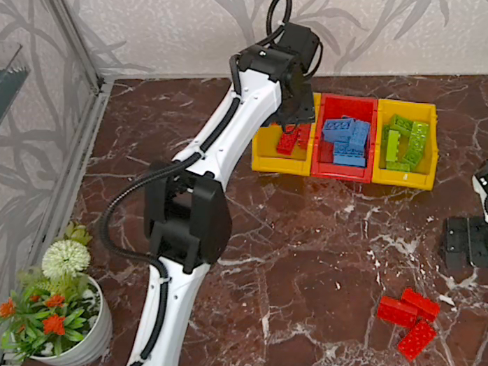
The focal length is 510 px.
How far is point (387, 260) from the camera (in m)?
0.939
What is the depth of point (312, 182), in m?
1.048
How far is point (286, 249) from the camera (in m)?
0.953
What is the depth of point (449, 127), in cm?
114.1
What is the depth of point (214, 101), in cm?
120.0
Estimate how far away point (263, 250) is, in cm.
95.1
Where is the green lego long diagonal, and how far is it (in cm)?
(392, 145), 104.8 cm
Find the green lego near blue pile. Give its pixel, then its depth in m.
(418, 136), 1.090 m
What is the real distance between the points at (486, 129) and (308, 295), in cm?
53.7
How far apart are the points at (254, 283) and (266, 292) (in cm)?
2.7
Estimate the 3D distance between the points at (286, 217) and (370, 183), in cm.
17.9
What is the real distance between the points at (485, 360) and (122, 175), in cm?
76.3
